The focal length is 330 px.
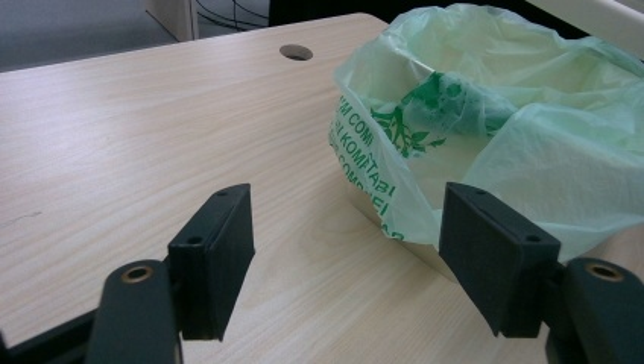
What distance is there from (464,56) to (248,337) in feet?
0.863

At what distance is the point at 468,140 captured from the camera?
180mm

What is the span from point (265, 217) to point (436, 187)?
0.463 feet

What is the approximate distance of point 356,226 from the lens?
0.285 m

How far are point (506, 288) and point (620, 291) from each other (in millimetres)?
19

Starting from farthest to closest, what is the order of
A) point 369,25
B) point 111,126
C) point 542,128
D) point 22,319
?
point 369,25
point 111,126
point 22,319
point 542,128

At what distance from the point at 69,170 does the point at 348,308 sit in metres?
0.251

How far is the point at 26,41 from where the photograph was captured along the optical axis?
1.502m

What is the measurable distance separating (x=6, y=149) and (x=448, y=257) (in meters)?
0.351

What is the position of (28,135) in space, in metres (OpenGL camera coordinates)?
(-0.257, 0.041, -0.286)

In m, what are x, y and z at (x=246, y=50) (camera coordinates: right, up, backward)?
(-0.105, 0.185, -0.462)

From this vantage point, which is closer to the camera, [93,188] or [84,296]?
[84,296]

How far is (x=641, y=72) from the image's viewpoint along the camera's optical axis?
0.235 m

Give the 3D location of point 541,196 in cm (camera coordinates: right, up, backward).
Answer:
(10.4, -0.7, -15.5)

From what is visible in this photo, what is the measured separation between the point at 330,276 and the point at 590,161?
0.173m

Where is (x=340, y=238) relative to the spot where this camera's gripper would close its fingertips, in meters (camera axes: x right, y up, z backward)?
(0.007, -0.040, -0.160)

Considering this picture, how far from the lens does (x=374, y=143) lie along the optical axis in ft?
0.611

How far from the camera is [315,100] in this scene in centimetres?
40.5

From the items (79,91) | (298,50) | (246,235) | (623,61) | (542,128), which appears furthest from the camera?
(298,50)

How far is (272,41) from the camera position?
1.625 ft

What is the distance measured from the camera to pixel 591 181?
0.149m

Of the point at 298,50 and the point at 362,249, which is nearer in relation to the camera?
the point at 362,249

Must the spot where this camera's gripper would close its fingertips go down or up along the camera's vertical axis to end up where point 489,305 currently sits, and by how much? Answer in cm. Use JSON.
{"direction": "down", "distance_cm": 2.2}

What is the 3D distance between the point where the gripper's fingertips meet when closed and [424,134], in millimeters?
100

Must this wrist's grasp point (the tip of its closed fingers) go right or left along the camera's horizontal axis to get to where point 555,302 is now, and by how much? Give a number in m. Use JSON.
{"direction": "right", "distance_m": 0.036}

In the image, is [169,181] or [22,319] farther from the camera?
[169,181]

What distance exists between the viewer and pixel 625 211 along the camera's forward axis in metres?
0.147
